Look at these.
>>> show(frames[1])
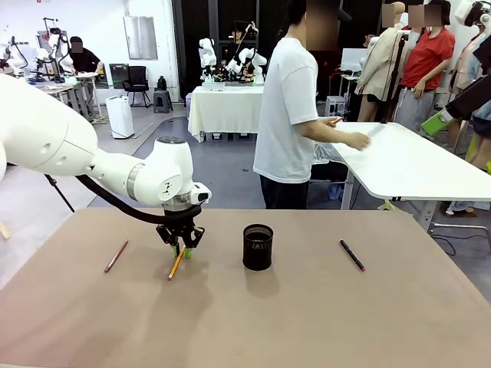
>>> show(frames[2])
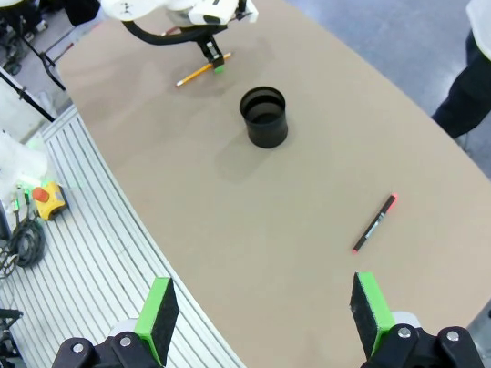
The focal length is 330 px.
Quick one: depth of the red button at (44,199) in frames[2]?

Roughly 0.786 meters

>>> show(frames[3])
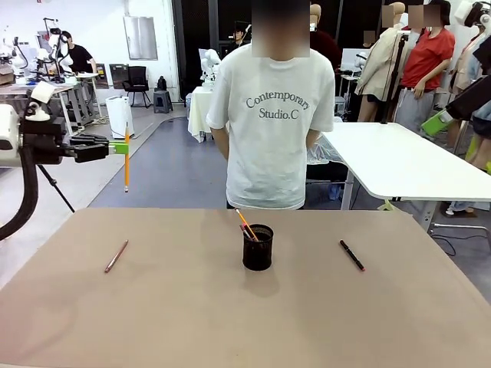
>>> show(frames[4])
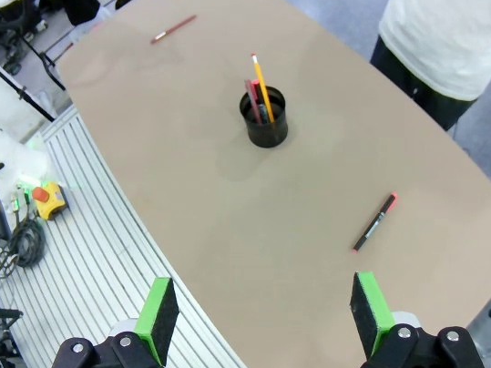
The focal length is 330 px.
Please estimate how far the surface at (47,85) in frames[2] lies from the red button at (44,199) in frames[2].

Roughly 1.831 meters

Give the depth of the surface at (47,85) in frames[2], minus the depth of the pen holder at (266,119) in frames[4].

1.498 meters

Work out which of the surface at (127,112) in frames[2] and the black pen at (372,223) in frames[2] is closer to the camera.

The black pen at (372,223) in frames[2]

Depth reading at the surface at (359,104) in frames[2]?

Roughly 0.655 meters

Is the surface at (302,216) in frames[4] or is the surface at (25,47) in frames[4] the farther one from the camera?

The surface at (25,47) in frames[4]

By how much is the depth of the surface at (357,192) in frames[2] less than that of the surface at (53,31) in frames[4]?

1.731 meters

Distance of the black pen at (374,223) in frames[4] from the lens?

Roughly 0.564 meters

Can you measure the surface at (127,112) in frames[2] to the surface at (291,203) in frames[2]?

Roughly 0.442 meters

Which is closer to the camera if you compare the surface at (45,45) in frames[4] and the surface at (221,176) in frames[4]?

The surface at (221,176) in frames[4]

